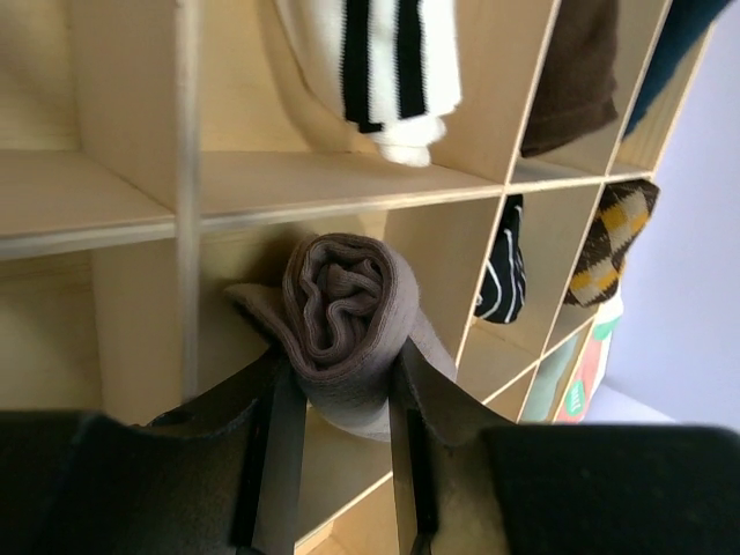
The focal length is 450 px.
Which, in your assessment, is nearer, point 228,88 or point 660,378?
point 228,88

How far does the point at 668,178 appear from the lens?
0.465 metres

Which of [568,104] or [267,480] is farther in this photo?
[568,104]

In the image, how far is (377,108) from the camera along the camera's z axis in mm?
109

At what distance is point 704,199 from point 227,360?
50.7 cm

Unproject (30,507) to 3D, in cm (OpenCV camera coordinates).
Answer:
(-2.3, 1.6, 3.1)

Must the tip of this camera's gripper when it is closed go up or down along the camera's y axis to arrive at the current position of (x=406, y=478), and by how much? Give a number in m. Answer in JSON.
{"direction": "down", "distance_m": 0.018}

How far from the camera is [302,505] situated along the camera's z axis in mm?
148

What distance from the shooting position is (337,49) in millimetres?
103

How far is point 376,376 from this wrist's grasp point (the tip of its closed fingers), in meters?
0.036

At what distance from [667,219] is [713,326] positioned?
191mm

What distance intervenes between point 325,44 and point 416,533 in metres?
0.101

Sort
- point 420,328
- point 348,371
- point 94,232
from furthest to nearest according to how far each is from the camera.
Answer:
1. point 420,328
2. point 348,371
3. point 94,232

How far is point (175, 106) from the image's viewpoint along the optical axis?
64 mm

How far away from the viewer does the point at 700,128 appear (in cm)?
40.5

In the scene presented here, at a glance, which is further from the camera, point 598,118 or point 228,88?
point 598,118

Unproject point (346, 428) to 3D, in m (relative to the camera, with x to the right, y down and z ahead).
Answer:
(-0.007, 0.044, 0.135)

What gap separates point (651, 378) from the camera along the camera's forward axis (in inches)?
30.99

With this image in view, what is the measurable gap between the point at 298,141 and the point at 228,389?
0.261 ft

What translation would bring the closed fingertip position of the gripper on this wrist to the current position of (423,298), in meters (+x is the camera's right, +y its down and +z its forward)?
(0.028, -0.010, 0.030)

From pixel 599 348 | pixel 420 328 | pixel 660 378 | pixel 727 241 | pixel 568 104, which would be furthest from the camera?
pixel 660 378

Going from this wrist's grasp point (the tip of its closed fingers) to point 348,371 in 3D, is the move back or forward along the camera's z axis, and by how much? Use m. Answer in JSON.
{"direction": "back", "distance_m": 0.040}

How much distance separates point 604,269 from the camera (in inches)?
11.00

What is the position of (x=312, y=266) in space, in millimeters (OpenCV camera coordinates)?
(-15, -4, 123)

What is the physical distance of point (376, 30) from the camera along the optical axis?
0.332 feet

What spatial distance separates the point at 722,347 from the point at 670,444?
0.737m

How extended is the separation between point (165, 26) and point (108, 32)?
2.1 centimetres
